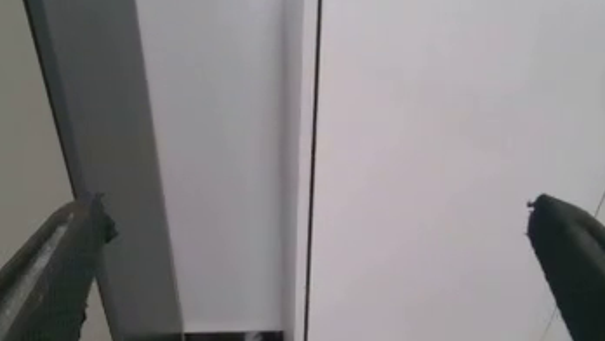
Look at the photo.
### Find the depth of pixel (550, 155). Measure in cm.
46.6cm

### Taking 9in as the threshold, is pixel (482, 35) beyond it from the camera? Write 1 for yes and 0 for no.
1

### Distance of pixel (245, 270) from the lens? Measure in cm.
84.3cm

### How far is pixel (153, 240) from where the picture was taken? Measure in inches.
27.0in

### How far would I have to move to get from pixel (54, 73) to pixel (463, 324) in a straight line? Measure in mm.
438mm

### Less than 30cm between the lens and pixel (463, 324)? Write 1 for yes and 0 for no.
0

